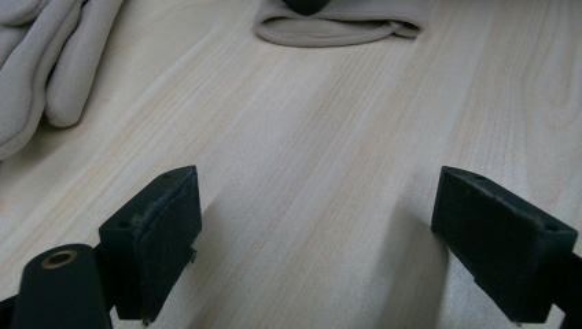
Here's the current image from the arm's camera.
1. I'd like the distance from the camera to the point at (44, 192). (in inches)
4.3
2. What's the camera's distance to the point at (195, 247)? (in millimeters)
99
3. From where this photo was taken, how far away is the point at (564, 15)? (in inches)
6.2
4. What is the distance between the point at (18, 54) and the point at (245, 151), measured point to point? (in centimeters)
9.4
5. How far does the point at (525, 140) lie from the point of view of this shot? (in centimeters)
12.0
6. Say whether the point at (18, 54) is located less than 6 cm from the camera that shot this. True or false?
false
